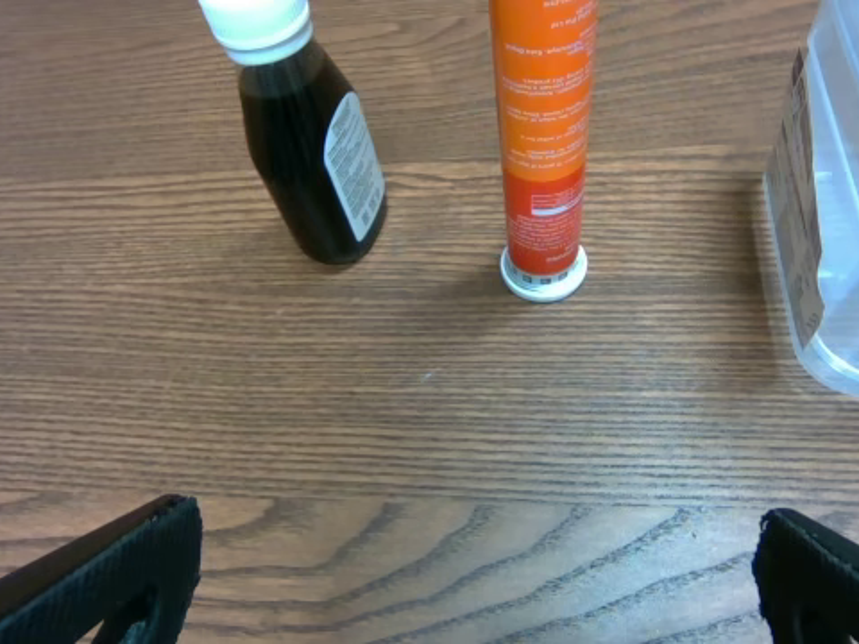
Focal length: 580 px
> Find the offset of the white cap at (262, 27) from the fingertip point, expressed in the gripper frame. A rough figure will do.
Left 62 millimeters, up 76 millimeters, forward 118 millimeters
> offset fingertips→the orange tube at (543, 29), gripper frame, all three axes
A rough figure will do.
Right 16 millimeters, up 75 millimeters, forward 84 millimeters
